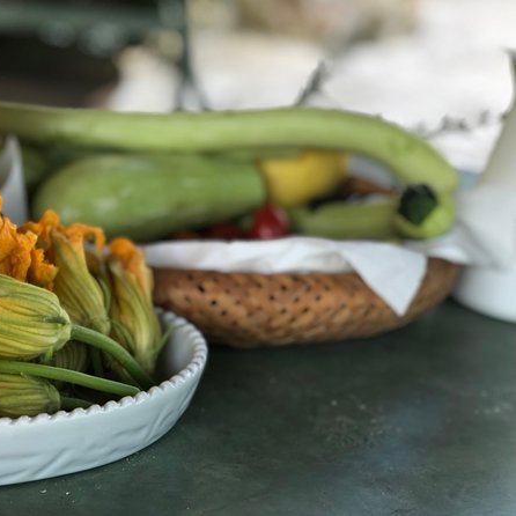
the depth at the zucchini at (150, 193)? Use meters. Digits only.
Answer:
1.23
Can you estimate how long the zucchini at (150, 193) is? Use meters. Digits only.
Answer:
0.18
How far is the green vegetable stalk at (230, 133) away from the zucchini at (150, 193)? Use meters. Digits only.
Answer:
0.09
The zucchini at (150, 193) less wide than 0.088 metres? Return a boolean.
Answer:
true
